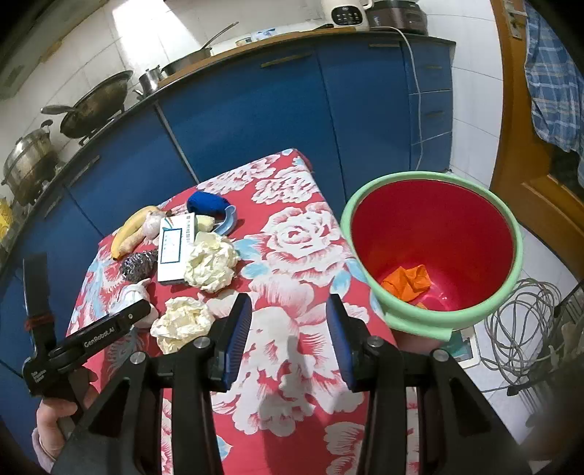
Question: From where this photo was taken, how far away is pixel [278, 373] (centimetres)? No need to be exact.
Answer: 16 centimeters.

Question: Need depth of pixel [327, 376] from the camera. Use centimetres. No need to be exact.
Answer: 15 centimeters.

Question: Range to pixel [421, 153] (centimetres)? No need to be exact.
Answer: 87 centimeters.

Question: Along the viewing direction, how far away is pixel [114, 168] (centimetres)? No need to be exact.
Answer: 46 centimeters.

Question: Pixel [178, 358]: less than 4 centimeters from camera? Yes or no?
Answer: No.

